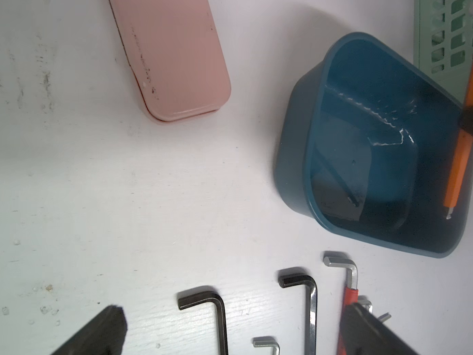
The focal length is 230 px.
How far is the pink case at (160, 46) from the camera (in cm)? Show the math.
Actual size ≈ 7.1 cm
Edge pixels: (127, 56), (215, 30)
Size in the image = √((215 - 127)² + (56 - 30)²) = 92 px
Distance from the camera = focal length × actual size / size in the image = 230 × 7.1 / 92 = 17.8 cm
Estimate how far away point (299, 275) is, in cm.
25.2
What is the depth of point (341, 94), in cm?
26.5
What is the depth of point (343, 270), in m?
0.285
